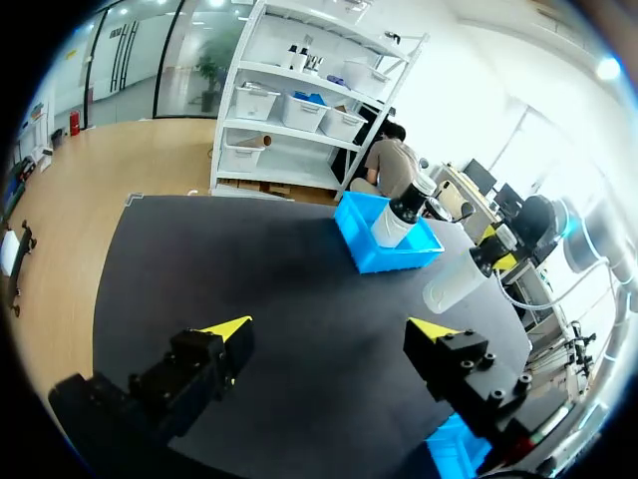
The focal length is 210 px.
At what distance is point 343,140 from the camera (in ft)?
4.75

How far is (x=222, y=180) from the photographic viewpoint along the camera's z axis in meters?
1.44

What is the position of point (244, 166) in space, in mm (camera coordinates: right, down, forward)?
(-611, -564, 1375)

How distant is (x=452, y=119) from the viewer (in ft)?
6.32

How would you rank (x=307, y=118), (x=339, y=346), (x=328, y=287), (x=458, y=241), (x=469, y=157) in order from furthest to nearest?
(x=469, y=157) → (x=307, y=118) → (x=458, y=241) → (x=328, y=287) → (x=339, y=346)

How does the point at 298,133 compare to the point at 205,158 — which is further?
the point at 205,158

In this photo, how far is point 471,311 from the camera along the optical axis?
1.510 ft

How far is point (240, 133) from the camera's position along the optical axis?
1.42 metres

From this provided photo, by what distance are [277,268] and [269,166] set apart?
1474 mm

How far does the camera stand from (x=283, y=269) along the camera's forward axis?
33.2 cm

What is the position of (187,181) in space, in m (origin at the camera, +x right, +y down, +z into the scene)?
(-1.134, -0.503, 1.366)

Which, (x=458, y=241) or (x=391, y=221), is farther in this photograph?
(x=458, y=241)

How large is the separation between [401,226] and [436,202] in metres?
1.61

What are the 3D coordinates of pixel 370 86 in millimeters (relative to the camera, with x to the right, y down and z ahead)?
(294, -1104, 1154)

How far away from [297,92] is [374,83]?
591 mm

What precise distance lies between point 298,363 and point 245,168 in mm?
1469

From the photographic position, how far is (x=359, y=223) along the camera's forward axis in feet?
1.28

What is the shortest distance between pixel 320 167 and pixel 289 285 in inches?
69.44

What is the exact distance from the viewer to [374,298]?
36.7 cm

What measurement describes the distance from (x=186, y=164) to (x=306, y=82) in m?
1.26

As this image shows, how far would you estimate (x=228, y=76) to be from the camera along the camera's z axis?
2.754 ft

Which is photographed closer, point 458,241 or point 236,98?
point 458,241

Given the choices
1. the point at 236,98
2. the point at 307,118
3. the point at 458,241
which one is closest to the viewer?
the point at 458,241
